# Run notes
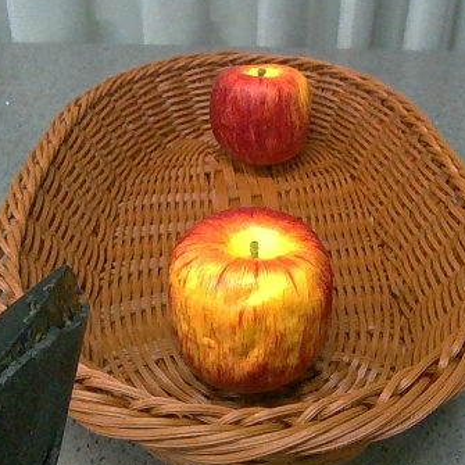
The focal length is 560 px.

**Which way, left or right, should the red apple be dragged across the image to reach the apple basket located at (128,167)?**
Left.

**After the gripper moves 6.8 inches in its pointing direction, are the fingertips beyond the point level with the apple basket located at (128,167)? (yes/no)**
No.

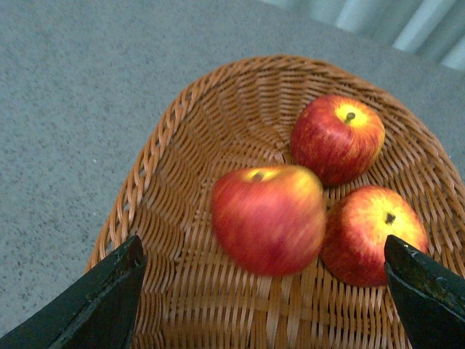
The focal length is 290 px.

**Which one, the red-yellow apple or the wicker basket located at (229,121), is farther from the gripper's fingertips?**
The wicker basket.

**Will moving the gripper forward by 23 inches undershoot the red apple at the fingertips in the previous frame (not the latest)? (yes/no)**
No.

